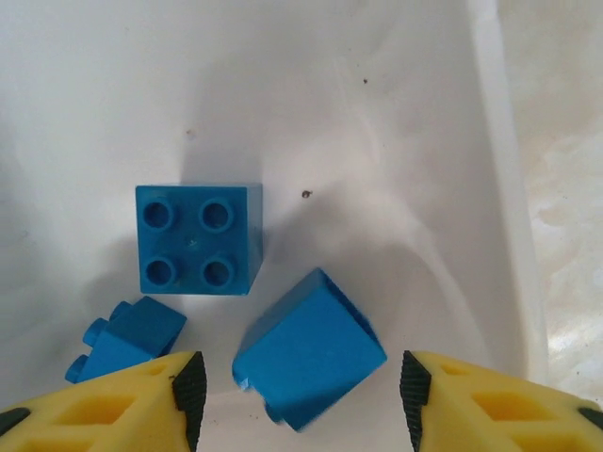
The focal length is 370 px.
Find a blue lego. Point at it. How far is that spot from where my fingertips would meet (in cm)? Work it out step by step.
Where the fingertips would meet: at (304, 369), depth ≈ 9.3 cm
Blue lego: at (200, 233), depth ≈ 10.5 cm
Ahead = object depth - fingertip depth = 10.5 - 9.3 = 1.2 cm
Right of the fingertips ≈ -2.9 cm
Down from the fingertips ≈ -3.4 cm
Distance = √(ahead² + right² + down²) = √(1.2² + (-2.9)² + (-3.4)²) = 4.6 cm
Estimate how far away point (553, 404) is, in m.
0.064
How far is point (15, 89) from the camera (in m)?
0.137
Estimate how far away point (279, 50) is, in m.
0.134
